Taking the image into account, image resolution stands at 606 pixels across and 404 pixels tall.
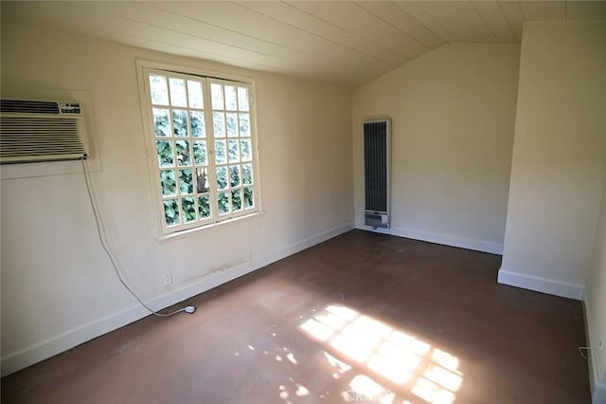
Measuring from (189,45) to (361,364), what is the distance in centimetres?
266

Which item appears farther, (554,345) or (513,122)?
(513,122)

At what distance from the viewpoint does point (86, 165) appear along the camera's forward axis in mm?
2271

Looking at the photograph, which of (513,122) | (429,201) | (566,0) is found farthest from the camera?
(429,201)

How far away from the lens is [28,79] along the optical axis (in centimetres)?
201

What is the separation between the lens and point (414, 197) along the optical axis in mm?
4410

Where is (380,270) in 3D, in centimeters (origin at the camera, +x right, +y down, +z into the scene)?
(84, 75, 350)

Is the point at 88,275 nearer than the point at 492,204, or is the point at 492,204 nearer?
the point at 88,275

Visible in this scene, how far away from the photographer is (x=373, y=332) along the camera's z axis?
7.90 feet

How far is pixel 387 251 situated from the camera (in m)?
4.05

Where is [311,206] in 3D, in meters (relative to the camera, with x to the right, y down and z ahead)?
(0.11, 0.06, 4.27)

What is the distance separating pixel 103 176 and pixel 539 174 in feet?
11.6

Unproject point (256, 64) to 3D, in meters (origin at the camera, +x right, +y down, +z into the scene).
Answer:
(-0.47, -1.36, 3.19)

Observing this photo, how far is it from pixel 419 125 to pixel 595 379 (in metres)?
3.12

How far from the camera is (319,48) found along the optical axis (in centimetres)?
306

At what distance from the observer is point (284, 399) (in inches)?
71.2

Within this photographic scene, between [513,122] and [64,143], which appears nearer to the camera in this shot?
[64,143]

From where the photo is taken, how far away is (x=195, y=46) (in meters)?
2.58

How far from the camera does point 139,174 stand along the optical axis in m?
2.57

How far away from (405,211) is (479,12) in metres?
2.56

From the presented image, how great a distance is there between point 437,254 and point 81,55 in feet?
13.0

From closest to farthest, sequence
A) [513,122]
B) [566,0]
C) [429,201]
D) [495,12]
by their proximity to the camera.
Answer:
1. [566,0]
2. [495,12]
3. [513,122]
4. [429,201]

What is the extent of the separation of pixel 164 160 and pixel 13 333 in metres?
1.53
